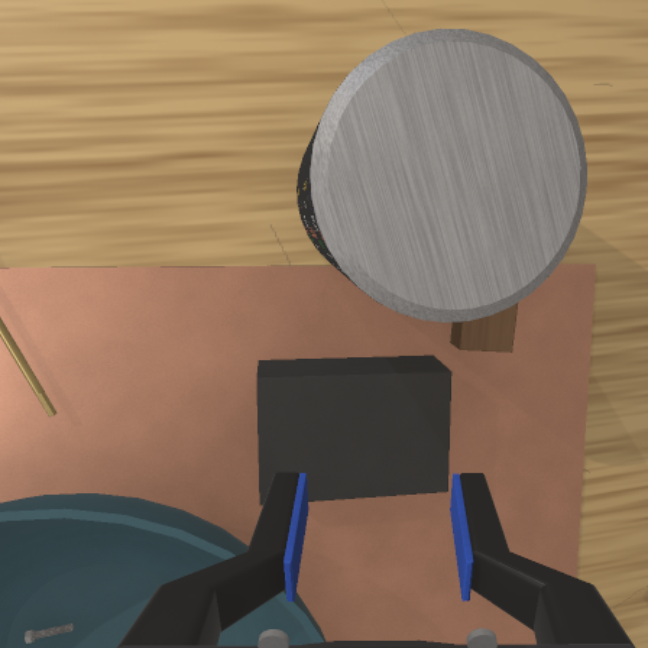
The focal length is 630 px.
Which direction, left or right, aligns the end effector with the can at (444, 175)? right
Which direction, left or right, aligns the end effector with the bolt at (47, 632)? left
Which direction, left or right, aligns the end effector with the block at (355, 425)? left
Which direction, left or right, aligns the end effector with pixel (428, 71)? right
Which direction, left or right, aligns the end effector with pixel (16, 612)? left
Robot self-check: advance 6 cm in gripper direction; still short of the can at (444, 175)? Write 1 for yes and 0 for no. 0
